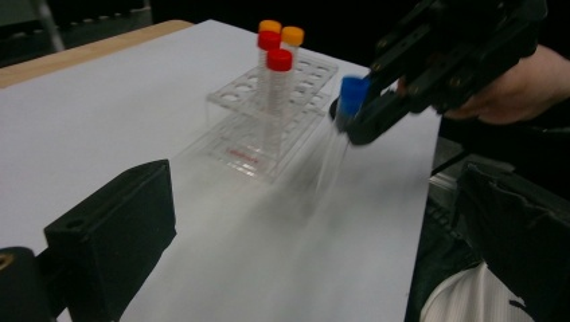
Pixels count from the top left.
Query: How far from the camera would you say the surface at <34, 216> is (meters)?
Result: Approximately 0.234 meters.
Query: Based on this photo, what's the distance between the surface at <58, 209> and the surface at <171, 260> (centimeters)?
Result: Straight line: 11.0 centimeters.
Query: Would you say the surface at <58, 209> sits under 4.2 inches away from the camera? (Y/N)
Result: N
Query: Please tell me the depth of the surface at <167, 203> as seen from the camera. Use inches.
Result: Approximately 3.3 inches.
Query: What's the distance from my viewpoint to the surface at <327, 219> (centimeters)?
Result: It's about 26.9 centimeters away.
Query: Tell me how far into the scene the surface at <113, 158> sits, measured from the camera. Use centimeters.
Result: Its depth is about 29.2 centimeters.
